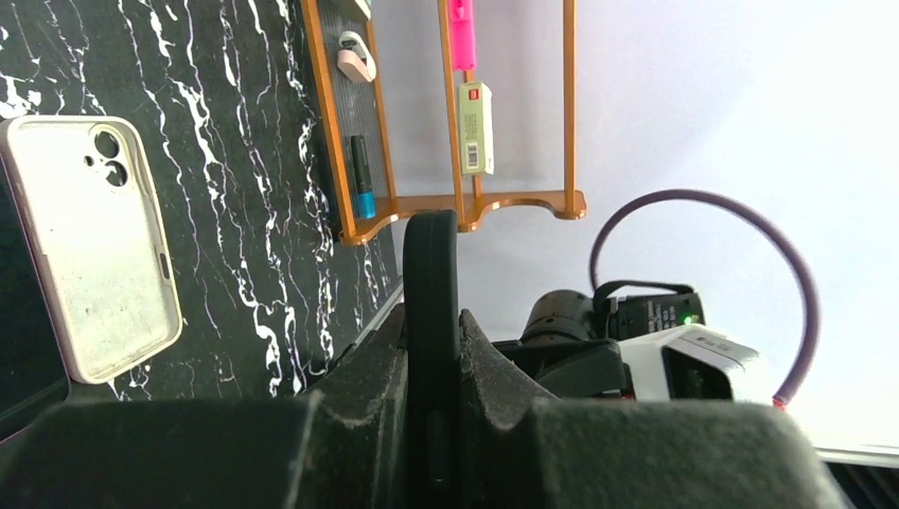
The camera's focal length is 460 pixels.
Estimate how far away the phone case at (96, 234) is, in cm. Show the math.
Real size ≈ 15.3 cm
Edges: (61, 117), (136, 364)
Size in the image = √((136 − 61)² + (364 − 117)²) = 258 px
Distance = focal length × real size ÷ size in the image = 460 × 15.3 ÷ 258 = 27.3 cm
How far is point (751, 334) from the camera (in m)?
0.754
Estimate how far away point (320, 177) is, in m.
0.545
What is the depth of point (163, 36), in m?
0.322
